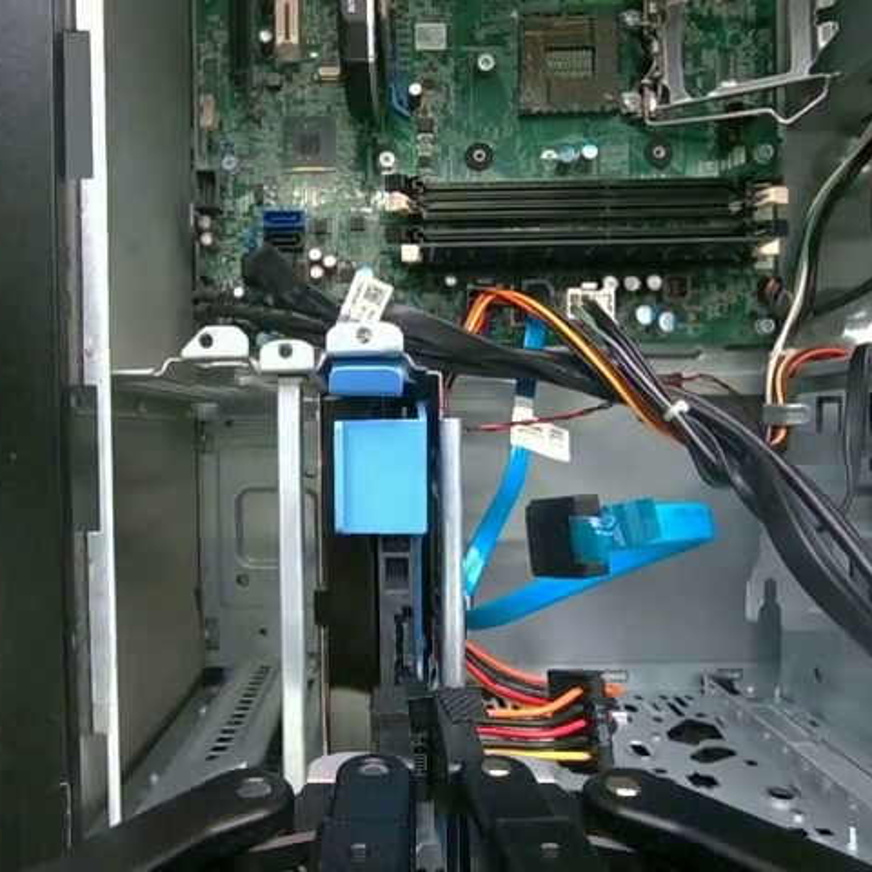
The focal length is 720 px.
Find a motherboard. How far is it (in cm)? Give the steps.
Position in the image: (449, 146)
Endpoints: (193, 161), (775, 176)
Apparent size = √((775 − 193)² + (176 − 161)²) = 582 px
Actual size ≈ 24.3 cm
Distance from the camera = focal length × actual size ÷ apparent size = 720 × 24.3 ÷ 582 = 30.1 cm
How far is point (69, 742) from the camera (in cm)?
15.2
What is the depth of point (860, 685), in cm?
25.6
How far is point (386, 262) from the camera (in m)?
0.301
